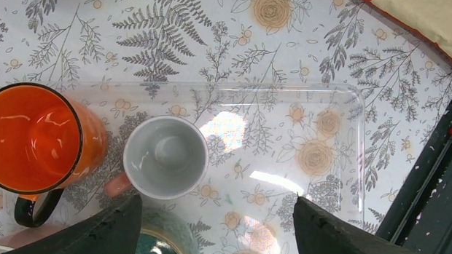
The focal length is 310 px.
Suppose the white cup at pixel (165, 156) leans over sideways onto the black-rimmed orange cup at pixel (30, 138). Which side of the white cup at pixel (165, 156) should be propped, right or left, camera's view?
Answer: left
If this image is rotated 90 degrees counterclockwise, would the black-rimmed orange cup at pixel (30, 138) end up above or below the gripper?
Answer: below
